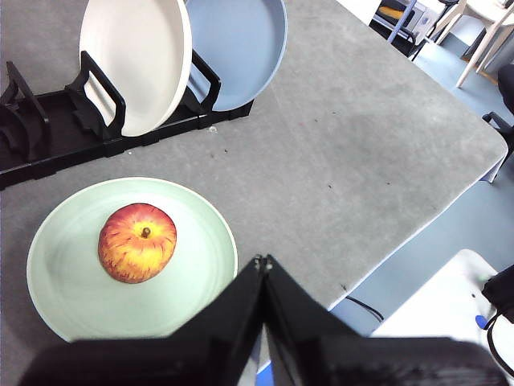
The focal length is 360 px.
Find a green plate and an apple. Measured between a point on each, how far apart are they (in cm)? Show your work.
Green plate: pixel (65, 281), depth ≈ 35.3 cm
Apple: pixel (137, 243), depth ≈ 33.1 cm
Offset across the image ≈ 8.7 cm
Depth offset = 35.3 − 33.1 = 2.2 cm
Distance = √(offset across the image² + depth offset²) = √(8.7² + 2.2²) = 9.0 cm
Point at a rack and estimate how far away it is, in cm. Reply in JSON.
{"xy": [48, 133], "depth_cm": 38.6}
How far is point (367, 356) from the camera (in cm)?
5.4
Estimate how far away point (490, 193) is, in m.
2.056
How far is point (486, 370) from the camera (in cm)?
5.3
